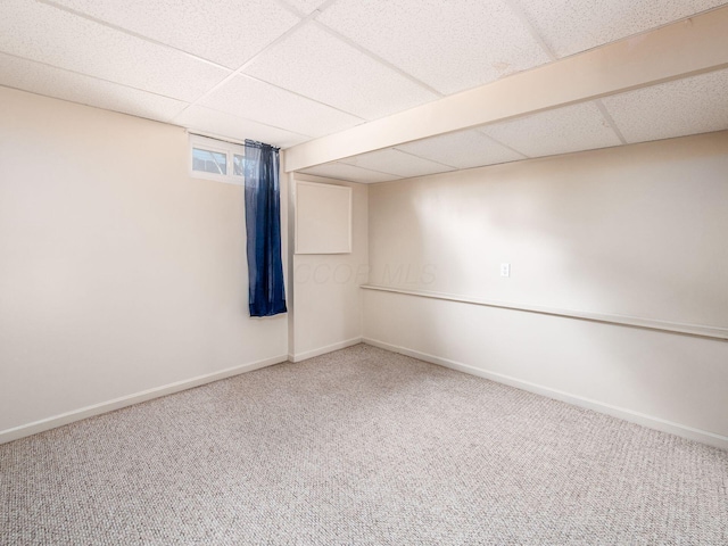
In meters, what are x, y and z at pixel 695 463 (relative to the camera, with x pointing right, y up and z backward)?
(2.02, -1.16, -2.10)

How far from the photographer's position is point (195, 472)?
2014 mm

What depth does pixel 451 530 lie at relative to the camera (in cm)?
161

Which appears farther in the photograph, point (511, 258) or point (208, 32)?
point (511, 258)

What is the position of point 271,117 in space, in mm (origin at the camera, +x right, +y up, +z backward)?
(-718, 1202, -2666)

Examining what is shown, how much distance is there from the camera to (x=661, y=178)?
8.20 ft

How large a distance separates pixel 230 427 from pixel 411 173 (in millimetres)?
2957

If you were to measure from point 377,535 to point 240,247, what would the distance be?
264 centimetres

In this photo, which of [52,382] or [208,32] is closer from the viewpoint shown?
[208,32]

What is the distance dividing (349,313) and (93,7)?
3.52m

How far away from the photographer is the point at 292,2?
1.41m

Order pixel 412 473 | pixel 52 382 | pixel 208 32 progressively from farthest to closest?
pixel 52 382 → pixel 412 473 → pixel 208 32

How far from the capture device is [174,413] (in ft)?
8.82

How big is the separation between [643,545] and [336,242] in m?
3.39

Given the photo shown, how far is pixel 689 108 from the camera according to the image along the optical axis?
193 centimetres

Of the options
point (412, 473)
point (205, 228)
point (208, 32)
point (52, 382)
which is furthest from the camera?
point (205, 228)

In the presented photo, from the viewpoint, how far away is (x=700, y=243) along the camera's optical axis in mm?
2379

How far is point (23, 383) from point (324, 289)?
103 inches

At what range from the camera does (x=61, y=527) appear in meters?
1.62

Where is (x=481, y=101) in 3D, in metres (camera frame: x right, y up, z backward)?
(0.73, 1.07, -2.14)

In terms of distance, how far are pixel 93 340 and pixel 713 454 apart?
434 centimetres

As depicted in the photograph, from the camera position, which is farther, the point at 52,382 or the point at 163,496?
the point at 52,382

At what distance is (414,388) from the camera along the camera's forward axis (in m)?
3.20
